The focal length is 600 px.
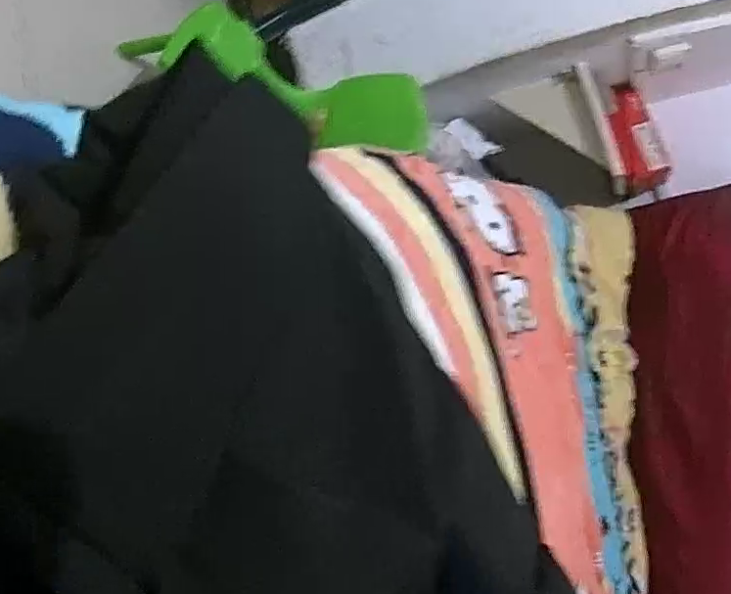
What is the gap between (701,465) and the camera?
1432 millimetres

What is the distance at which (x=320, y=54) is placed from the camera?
44.66 inches

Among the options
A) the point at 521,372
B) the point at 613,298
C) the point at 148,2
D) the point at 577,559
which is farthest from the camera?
the point at 613,298

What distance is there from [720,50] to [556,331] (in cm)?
83.5

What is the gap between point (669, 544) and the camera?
1.476 m

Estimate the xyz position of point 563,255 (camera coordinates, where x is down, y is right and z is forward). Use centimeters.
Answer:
(-8.8, 39.2, 115.1)

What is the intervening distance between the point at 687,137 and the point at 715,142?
0.088 metres

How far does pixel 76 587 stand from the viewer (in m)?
0.080

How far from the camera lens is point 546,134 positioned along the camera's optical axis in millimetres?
1212

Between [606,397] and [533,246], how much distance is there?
0.665 meters

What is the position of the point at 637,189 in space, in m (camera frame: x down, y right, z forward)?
(-0.282, 0.684, 1.390)

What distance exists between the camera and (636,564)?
53.92 inches

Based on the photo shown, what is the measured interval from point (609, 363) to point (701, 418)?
0.349 m

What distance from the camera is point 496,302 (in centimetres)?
55.5

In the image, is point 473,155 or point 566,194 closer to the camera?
point 473,155

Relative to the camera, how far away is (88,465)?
9.0cm

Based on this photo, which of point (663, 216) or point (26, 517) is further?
point (663, 216)

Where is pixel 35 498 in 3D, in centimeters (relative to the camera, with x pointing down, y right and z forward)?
(3.1, -5.2, 8.2)

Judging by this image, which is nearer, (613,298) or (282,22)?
(282,22)

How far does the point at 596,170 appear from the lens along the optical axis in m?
1.273

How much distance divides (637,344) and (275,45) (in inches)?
44.28

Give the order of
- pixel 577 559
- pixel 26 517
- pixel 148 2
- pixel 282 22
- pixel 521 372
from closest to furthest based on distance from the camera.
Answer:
pixel 26 517 → pixel 521 372 → pixel 577 559 → pixel 148 2 → pixel 282 22

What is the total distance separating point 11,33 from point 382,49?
66.0 cm
